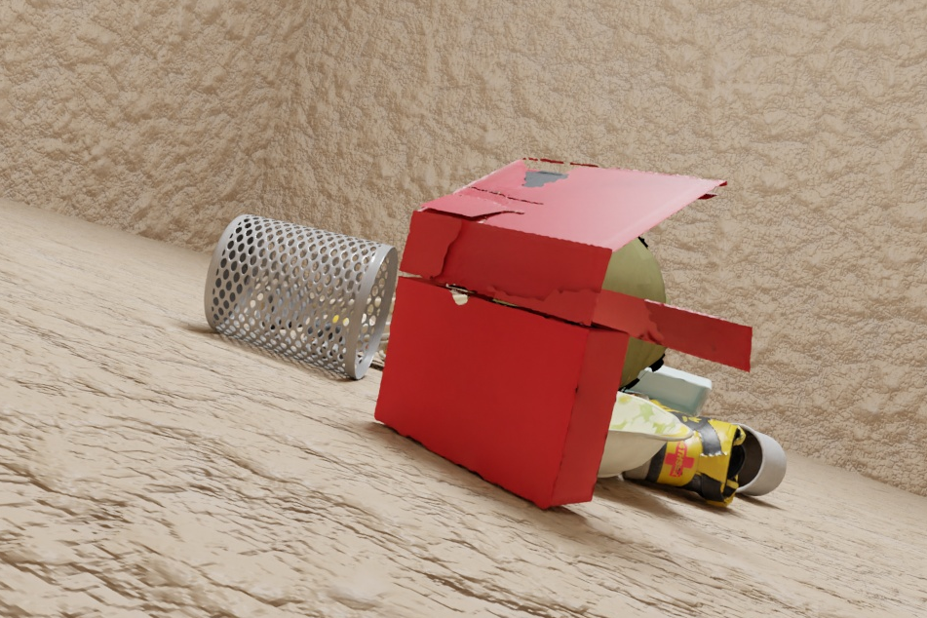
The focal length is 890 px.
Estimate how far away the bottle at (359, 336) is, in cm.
131.4
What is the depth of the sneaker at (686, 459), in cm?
98.6
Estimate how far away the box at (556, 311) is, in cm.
69.0
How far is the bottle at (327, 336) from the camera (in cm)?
114.7
